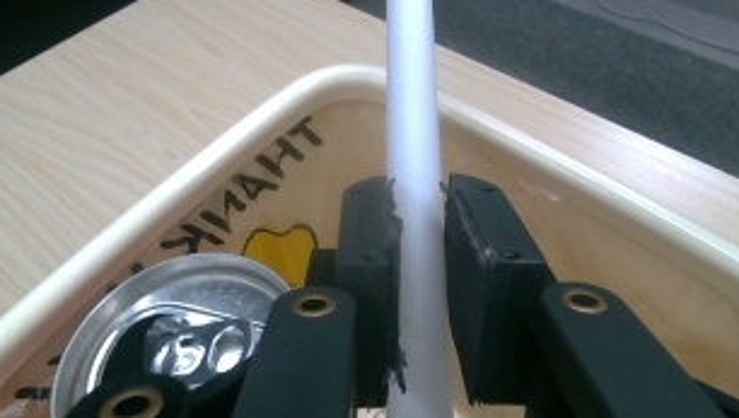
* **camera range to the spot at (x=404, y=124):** 4.3 inches
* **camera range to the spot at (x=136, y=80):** 15.8 inches
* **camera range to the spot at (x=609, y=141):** 13.6 inches
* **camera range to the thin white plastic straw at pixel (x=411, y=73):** 4.7 inches
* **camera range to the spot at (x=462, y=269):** 3.3 inches
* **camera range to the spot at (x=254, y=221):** 7.1 inches
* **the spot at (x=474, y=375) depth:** 3.1 inches
